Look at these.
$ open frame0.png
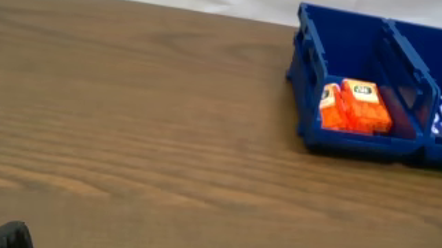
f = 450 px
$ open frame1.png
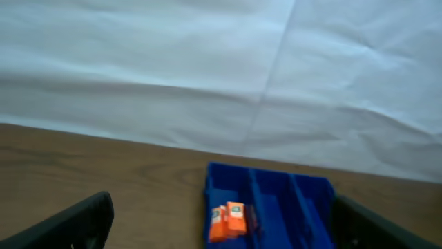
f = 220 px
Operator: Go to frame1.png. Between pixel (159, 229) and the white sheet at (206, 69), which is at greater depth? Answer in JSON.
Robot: {"value": "white sheet at (206, 69)"}
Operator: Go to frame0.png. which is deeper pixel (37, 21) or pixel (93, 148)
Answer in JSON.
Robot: {"value": "pixel (37, 21)"}
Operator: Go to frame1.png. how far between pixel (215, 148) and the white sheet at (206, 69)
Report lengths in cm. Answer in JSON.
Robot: {"value_cm": 23.8}
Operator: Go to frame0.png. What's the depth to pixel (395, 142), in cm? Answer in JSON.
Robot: {"value_cm": 37.9}
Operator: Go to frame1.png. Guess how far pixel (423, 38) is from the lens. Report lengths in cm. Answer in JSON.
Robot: {"value_cm": 53.1}
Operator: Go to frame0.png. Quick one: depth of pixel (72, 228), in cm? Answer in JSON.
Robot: {"value_cm": 30.1}
